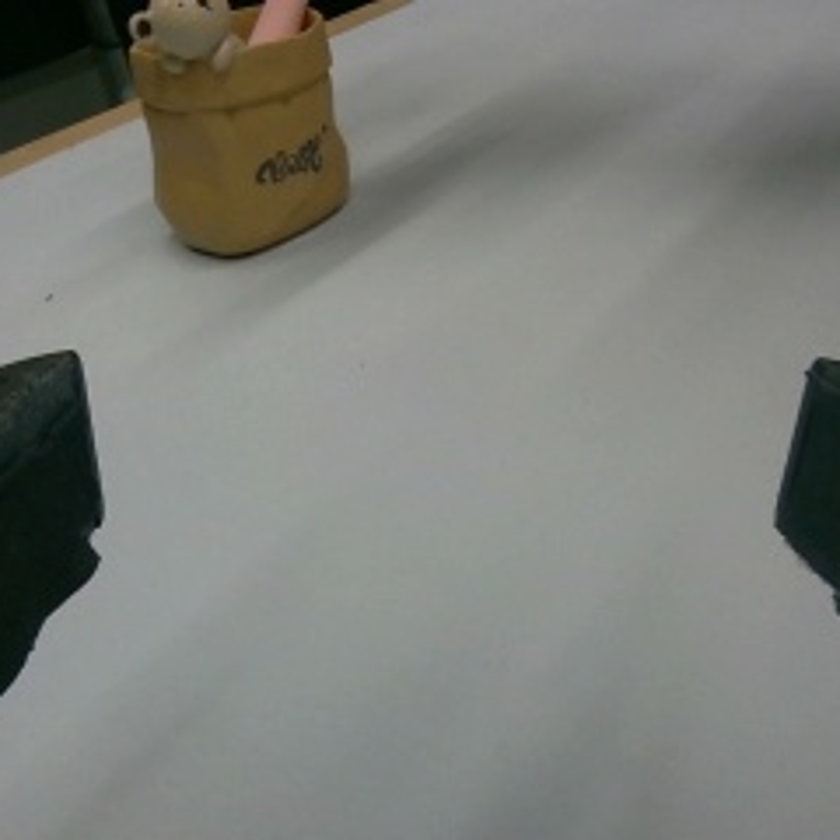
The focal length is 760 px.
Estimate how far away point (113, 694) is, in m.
0.170
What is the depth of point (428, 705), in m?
0.160
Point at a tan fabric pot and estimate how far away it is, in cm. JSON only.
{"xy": [243, 131], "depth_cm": 28.6}
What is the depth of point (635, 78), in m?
0.429
